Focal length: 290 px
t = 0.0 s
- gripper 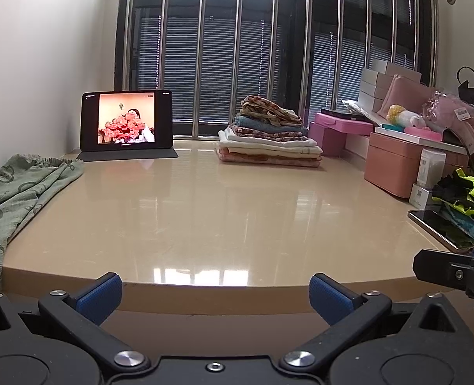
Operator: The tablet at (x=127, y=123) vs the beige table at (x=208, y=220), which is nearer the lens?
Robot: the beige table
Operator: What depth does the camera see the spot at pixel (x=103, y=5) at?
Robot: roughly 869 mm
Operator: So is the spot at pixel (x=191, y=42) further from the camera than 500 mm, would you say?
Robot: yes
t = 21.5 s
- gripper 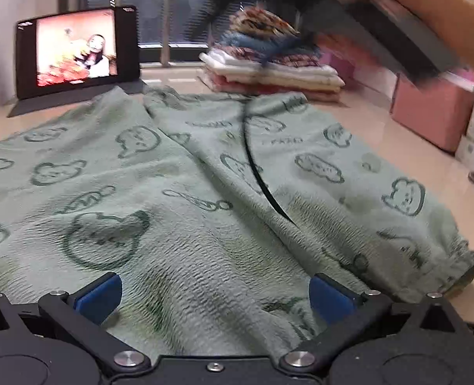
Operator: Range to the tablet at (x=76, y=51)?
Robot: roughly 511 mm
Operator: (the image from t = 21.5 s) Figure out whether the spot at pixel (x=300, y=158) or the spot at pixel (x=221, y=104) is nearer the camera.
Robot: the spot at pixel (x=300, y=158)
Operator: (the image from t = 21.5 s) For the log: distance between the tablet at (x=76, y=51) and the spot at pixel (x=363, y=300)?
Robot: roughly 669 mm
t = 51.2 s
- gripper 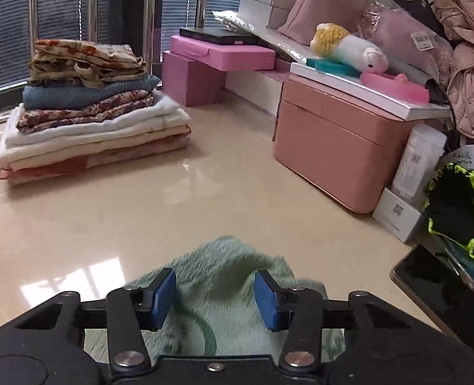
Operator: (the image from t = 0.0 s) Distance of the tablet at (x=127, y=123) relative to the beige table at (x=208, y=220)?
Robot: roughly 555 mm
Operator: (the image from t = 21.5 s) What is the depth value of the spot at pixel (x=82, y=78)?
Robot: roughly 532 mm
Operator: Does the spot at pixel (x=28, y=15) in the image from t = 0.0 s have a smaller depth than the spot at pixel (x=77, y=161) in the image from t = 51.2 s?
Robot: no
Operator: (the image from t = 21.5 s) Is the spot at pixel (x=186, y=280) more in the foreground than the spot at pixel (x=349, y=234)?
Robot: yes
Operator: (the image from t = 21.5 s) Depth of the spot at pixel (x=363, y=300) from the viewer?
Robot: roughly 92 mm
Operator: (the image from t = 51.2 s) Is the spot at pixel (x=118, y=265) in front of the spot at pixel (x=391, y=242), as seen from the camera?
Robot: yes
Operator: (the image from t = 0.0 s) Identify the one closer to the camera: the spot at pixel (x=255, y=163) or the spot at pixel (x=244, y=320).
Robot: the spot at pixel (x=244, y=320)
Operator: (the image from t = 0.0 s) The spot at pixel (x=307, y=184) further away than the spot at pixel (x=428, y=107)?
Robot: no
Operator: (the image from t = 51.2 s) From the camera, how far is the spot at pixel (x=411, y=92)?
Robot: roughly 294 mm
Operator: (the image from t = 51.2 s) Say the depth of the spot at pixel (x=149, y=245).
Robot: roughly 272 mm
